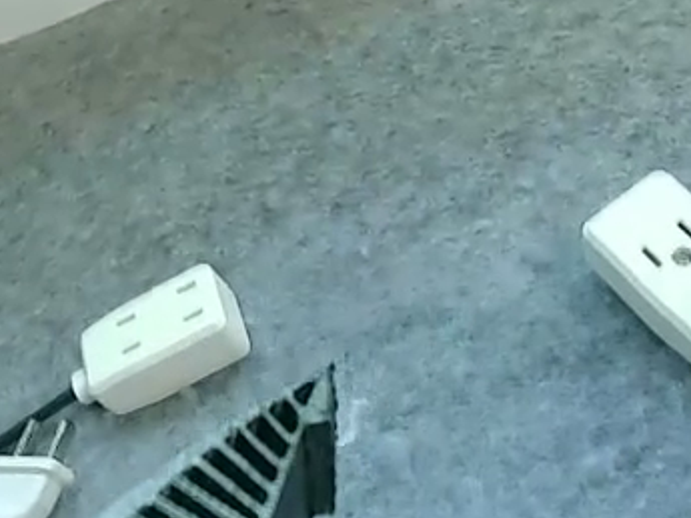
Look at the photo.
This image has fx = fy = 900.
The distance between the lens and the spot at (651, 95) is 29.7 centimeters.
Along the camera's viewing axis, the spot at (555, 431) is 23.4 centimeters out.
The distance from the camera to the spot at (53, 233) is 34.9 centimeters.
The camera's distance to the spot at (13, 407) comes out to 30.0 centimeters.
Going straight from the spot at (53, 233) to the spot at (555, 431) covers 20.9 centimeters.
